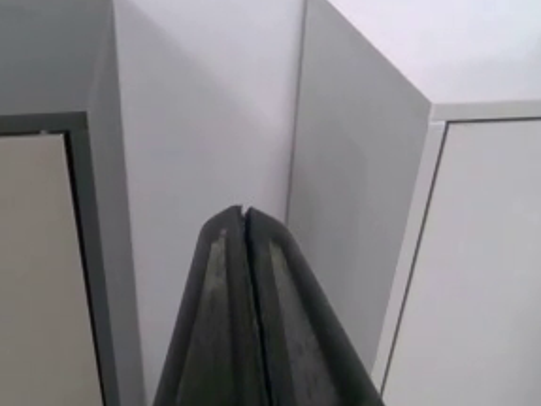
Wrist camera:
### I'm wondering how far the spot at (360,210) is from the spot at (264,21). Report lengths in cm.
about 21.4 centimetres

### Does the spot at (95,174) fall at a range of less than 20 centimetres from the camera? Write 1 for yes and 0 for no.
0

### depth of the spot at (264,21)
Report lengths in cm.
about 54.4 centimetres

